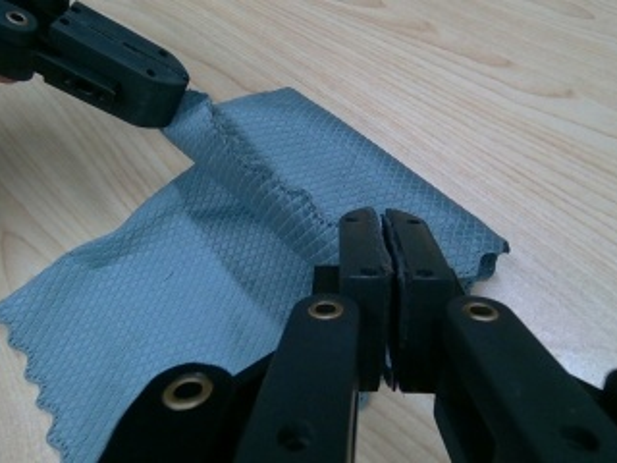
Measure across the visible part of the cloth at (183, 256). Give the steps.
True size ≈ 15.8 cm
Edges: (9, 339), (392, 159)
Size in the image = sqrt((392 - 9)^2 + (339 - 159)^2) = 423 px
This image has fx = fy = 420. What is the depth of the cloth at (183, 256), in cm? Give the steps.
Depth = focal length * true size / size in the image = 420 * 15.8 / 423 = 15.7 cm
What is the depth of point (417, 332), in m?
0.076
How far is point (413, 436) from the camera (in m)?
0.127
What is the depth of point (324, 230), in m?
0.109
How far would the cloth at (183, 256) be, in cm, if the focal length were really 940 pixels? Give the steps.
Depth = focal length * true size / size in the image = 940 * 15.8 / 423 = 35.1 cm
